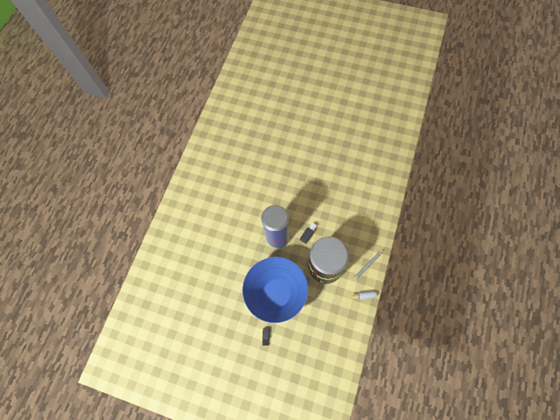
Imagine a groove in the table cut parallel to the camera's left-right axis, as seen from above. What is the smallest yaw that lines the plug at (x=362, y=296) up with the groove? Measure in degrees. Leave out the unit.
6

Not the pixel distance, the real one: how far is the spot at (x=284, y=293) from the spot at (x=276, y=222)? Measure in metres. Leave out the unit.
0.173

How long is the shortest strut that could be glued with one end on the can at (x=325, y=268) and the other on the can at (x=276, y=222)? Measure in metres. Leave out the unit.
0.059

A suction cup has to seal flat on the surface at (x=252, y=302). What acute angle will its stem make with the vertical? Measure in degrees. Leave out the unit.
59

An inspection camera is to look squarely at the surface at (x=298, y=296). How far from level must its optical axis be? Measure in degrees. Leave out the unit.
31

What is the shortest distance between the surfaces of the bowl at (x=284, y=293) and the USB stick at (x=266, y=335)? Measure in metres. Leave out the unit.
0.033

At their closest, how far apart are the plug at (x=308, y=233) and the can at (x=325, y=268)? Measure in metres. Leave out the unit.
0.028

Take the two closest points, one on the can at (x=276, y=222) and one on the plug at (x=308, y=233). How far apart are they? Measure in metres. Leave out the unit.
0.021

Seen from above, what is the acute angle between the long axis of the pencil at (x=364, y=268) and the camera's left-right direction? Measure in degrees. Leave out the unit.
44

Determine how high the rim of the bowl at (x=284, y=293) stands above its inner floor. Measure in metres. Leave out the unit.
0.058

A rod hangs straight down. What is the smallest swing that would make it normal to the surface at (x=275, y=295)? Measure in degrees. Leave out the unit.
0

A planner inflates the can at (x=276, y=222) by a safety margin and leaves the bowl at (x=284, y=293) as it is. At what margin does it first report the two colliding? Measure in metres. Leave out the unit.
0.033

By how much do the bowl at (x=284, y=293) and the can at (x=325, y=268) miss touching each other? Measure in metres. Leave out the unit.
0.018

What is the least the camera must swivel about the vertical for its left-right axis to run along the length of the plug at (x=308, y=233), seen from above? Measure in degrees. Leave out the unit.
56

